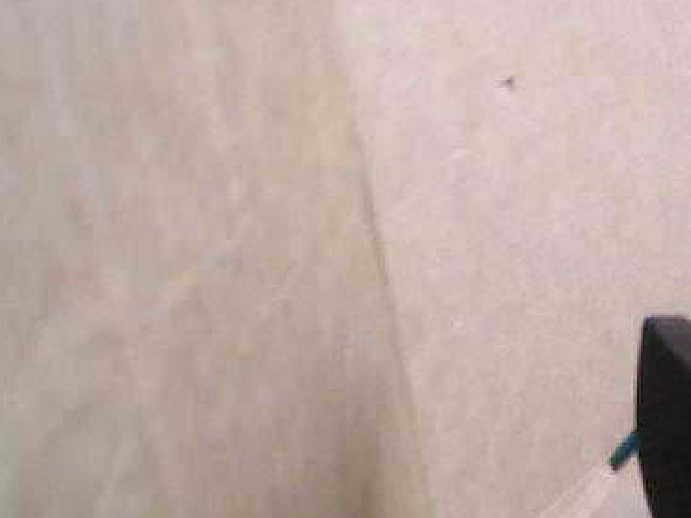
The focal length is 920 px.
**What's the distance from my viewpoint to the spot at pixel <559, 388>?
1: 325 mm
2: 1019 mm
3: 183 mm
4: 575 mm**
3

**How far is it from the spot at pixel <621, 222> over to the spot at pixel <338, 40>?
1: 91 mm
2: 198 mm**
1

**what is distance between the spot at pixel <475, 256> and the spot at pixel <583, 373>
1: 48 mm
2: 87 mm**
1

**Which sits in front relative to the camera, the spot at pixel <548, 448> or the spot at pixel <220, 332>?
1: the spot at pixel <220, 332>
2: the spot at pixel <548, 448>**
1

